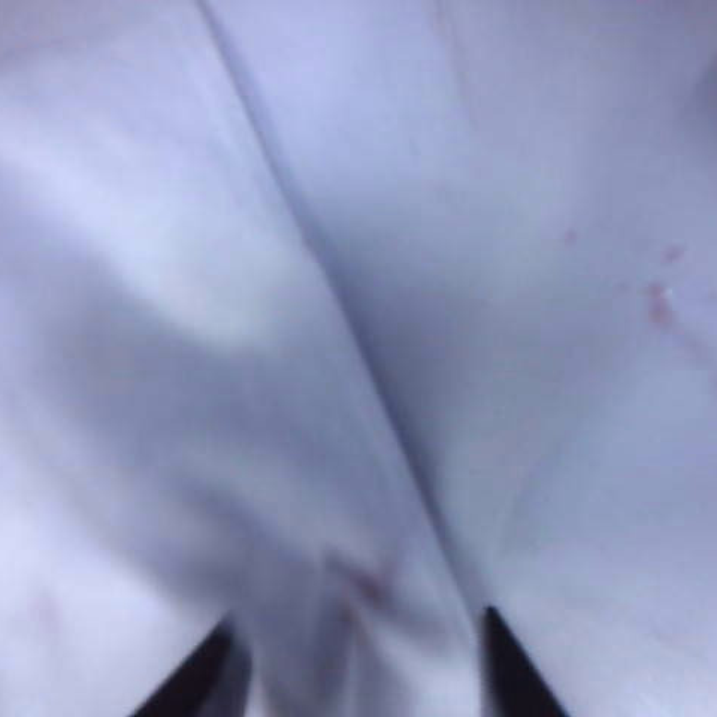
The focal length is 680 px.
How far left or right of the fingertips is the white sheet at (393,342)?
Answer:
Seen from the wrist camera, the white sheet at (393,342) is offset from the fingertips by 0.1 inches to the right.
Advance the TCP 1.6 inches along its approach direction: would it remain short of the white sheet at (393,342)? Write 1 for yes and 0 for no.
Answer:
0
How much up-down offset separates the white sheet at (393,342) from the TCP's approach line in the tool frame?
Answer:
The up/down offset of the white sheet at (393,342) from the tool axis, in the gripper's frame, is 1.2 inches up.
